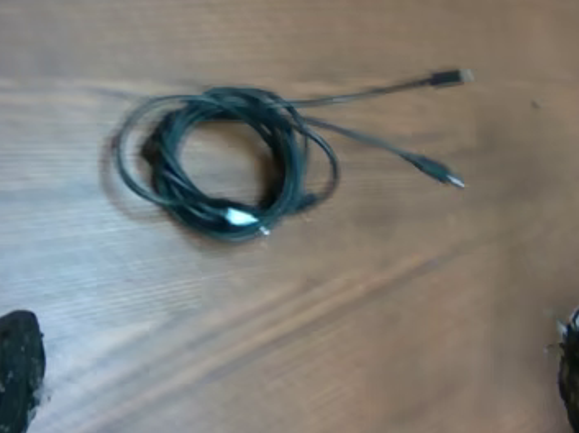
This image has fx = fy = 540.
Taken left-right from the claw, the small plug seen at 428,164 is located 0.11 m to the right.
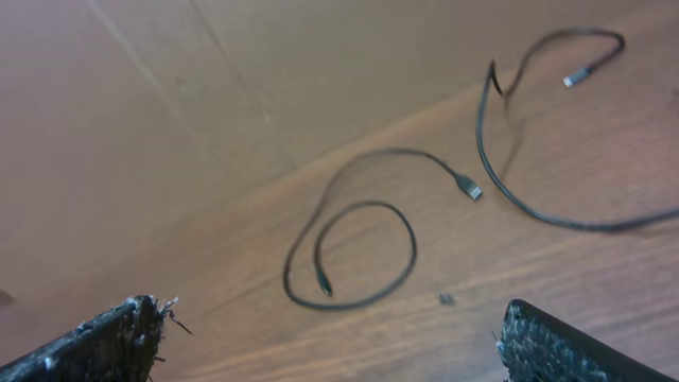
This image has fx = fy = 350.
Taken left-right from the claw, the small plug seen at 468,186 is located 0.14 m to the right.
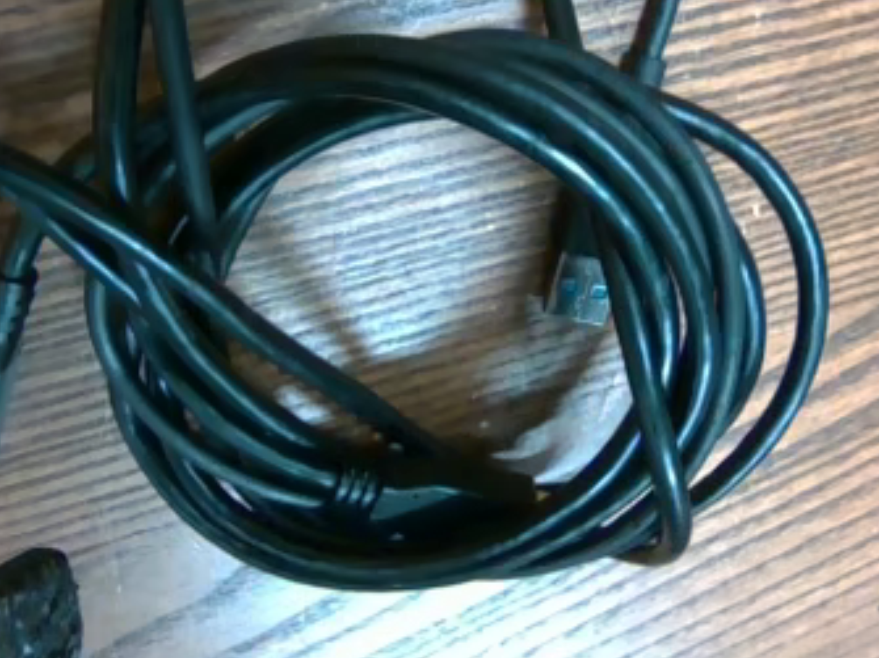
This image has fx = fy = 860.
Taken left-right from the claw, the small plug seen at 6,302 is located 0.08 m to the left.
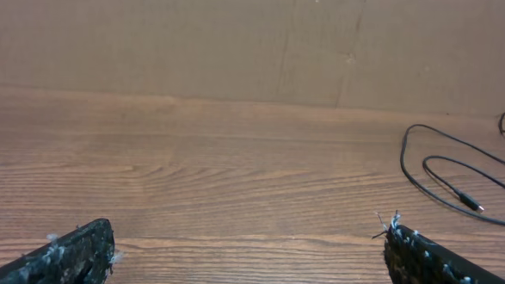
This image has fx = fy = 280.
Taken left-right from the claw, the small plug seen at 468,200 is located 0.31 m to the right.
